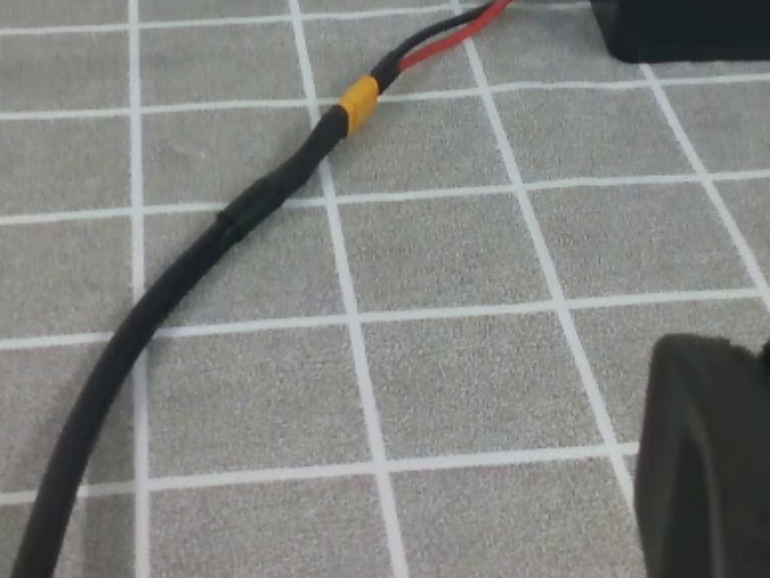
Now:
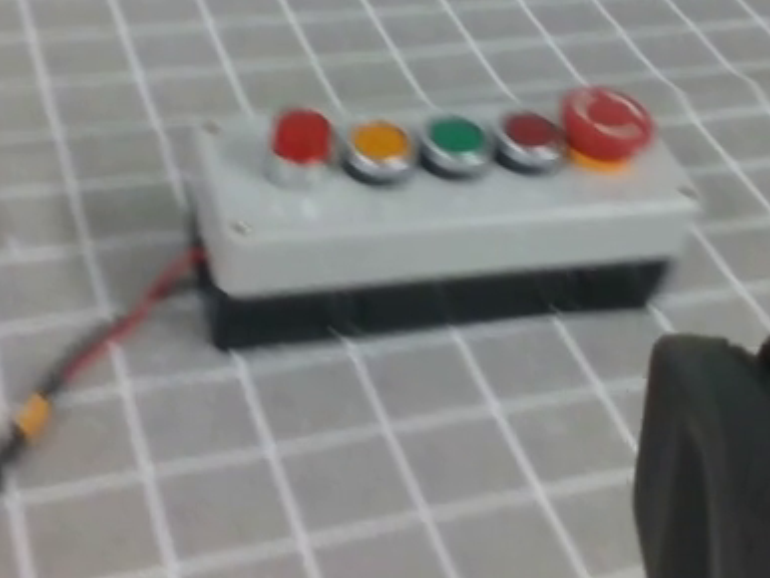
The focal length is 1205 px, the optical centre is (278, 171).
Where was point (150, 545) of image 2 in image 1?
[524, 269]
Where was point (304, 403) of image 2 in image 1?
[752, 126]
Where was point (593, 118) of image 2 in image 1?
out of view
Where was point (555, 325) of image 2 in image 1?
out of view
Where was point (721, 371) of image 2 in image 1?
on the gripper
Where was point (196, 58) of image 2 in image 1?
out of view
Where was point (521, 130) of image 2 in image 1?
out of view
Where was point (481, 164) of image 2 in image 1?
out of view
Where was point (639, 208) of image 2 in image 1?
out of view
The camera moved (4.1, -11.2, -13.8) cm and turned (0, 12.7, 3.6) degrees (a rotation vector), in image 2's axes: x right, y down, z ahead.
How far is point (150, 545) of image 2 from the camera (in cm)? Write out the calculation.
Same point in image 1: (524, 269)
Lens distortion: small
Without the rotation = (524, 269) rotated by (0, -12.7, -3.6) degrees = (259, 260)
Parallax in y = 260 − 545 = -285 px
Pixels from centre = 260 − 171 = 89 px
Depth = (focal length × move down − pixels from centre × move ahead) ÷ parallax = (1205 × (-11.2) − 89 × (-13.8)) ÷ (-285) = (-13496 − (-1228.2)) ÷ (-285) = -12267.8 ÷ (-285) = 43.0 cm
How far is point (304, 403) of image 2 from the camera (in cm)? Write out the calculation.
Same point in image 1: (752, 126)
Lens distortion: small
Without the rotation = (752, 126) rotated by (0, -12.7, -3.6) degrees = (461, 109)
Parallax in y = 109 − 403 = -294 px
Pixels from centre = 109 − 171 = -62 px
Depth = (focal length × move down − pixels from centre × move ahead) ÷ parallax = (1205 × (-11.2) − (-62) × (-13.8)) ÷ (-294) = (-13496 − 855.6) ÷ (-294) = -14351.6 ÷ (-294) = 48.8 cm
